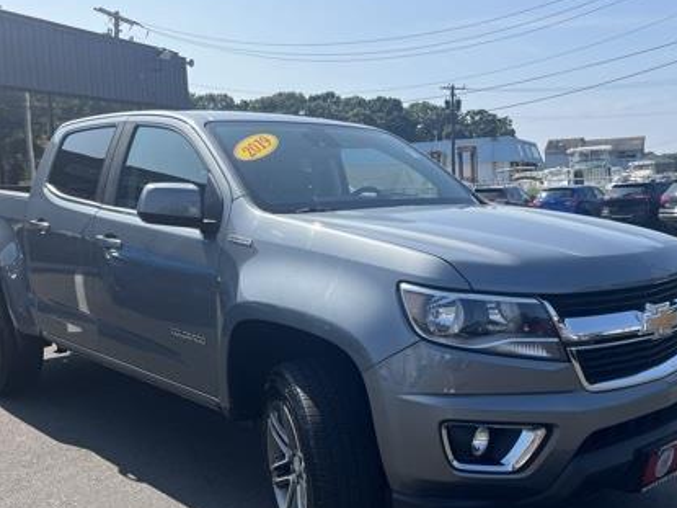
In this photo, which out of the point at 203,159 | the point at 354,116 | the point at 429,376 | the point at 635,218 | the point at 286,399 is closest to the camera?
the point at 429,376

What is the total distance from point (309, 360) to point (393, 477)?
0.63 metres

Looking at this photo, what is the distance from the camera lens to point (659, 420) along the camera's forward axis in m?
3.13

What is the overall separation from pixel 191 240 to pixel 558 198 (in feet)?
71.5

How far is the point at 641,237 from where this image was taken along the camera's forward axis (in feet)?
11.6

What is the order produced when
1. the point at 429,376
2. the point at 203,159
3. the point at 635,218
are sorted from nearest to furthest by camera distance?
the point at 429,376 < the point at 203,159 < the point at 635,218

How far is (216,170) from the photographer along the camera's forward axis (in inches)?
154

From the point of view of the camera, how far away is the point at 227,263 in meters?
3.63

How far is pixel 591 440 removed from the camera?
283cm

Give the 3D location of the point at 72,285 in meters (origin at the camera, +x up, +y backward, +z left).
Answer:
(-0.18, -4.81, 1.54)

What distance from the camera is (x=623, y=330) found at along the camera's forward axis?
296 cm

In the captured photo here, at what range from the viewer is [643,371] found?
3048 millimetres

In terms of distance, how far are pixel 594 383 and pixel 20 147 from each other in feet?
66.4

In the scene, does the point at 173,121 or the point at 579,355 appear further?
the point at 173,121

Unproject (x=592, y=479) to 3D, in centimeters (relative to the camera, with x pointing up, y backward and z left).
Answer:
(-78, -282, -88)

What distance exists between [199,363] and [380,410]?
1.24 meters

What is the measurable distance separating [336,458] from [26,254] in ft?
10.3

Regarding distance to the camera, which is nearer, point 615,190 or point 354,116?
point 615,190

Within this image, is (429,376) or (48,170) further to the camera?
(48,170)

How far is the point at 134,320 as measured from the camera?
4.24 metres

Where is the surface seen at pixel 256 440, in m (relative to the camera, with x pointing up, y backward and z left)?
(-1.13, -5.02, 0.50)

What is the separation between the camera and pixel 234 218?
3.67 m

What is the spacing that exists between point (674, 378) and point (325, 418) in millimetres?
1360
